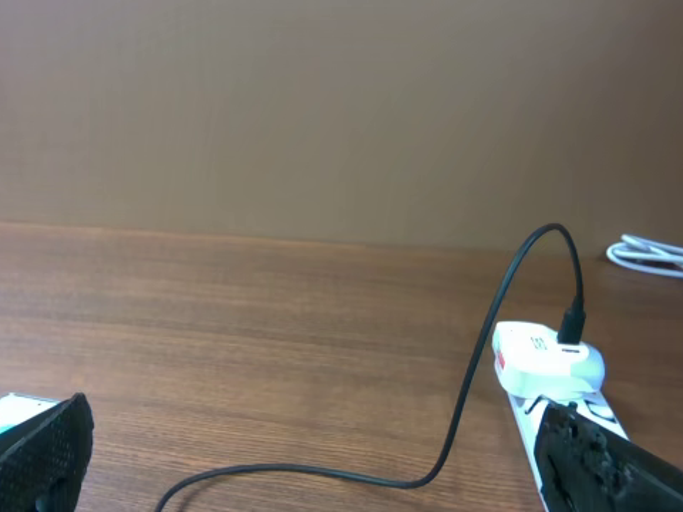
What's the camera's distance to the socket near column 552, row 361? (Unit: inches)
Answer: about 13.1 inches
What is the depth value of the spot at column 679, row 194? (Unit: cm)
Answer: about 60.1 centimeters
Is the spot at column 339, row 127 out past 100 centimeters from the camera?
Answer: no
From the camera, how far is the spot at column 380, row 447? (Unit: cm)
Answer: about 32.6 centimeters
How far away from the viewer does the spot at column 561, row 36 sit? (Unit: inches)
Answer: about 20.8 inches
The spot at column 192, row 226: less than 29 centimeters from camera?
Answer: no
